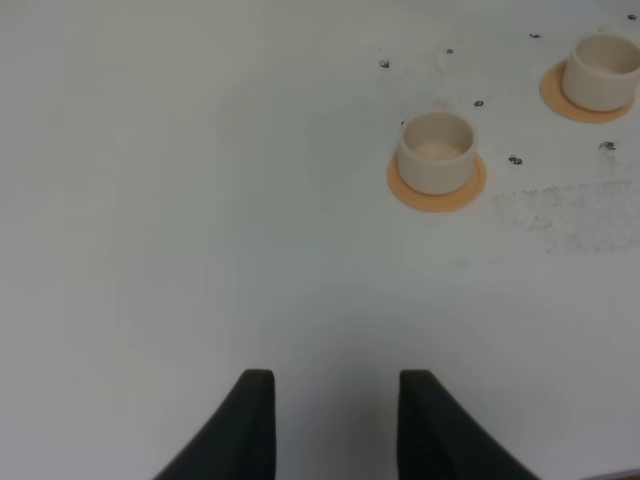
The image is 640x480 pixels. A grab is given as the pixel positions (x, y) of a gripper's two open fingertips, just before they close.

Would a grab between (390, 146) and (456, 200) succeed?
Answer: Yes

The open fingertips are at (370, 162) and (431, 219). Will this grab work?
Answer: No

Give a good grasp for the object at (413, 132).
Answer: [[382, 159], [489, 166]]

